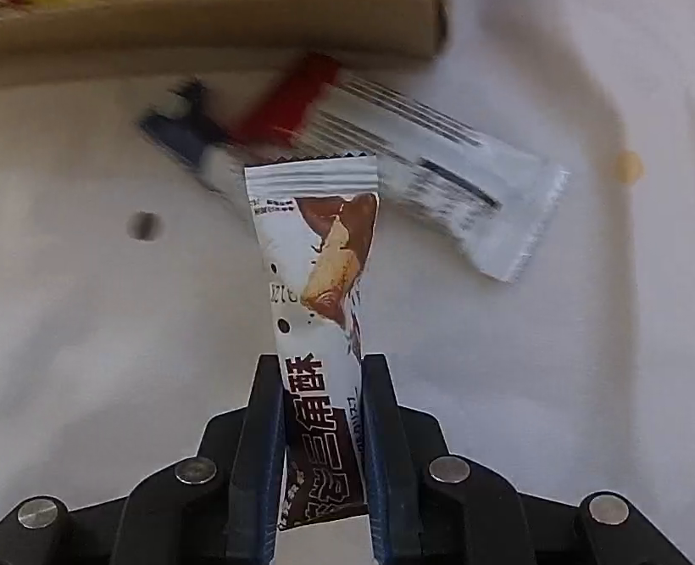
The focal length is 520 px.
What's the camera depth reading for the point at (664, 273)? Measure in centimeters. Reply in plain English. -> That's 14.4 centimeters.
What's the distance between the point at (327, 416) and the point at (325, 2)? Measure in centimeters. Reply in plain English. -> About 9.2 centimeters apart.
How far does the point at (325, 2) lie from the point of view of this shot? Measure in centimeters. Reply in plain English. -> About 10.9 centimeters from the camera.
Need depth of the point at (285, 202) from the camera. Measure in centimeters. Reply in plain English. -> That's 10.7 centimeters.
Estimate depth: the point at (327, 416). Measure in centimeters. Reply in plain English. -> Its depth is about 10.5 centimeters.
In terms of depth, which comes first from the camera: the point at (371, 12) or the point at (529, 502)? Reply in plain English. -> Should be the point at (529, 502).
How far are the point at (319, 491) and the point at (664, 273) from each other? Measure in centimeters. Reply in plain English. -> About 12.2 centimeters.
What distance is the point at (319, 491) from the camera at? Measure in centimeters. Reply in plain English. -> 10.8 centimeters.
